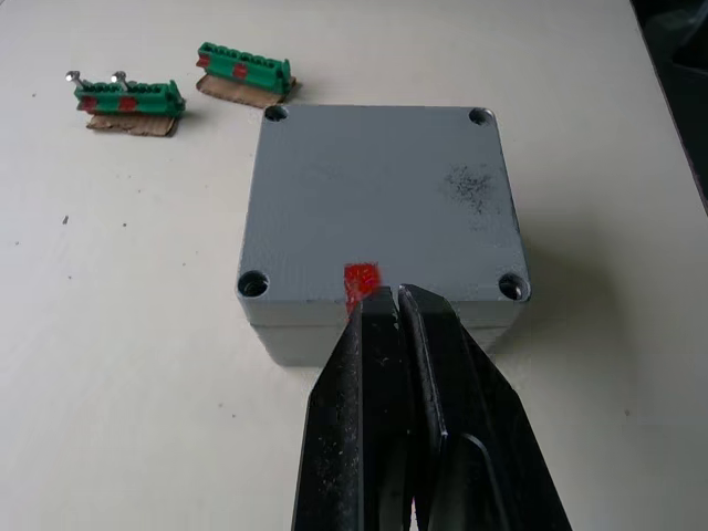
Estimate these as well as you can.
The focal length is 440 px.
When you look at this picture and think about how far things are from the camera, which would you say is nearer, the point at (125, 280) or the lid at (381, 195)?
The nearer one is the lid at (381, 195).
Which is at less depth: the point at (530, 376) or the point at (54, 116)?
The point at (530, 376), I think.
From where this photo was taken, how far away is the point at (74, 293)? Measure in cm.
The point at (74, 293) sits about 17.5 cm away.
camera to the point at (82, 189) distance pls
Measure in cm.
I'd estimate 20.0 cm.
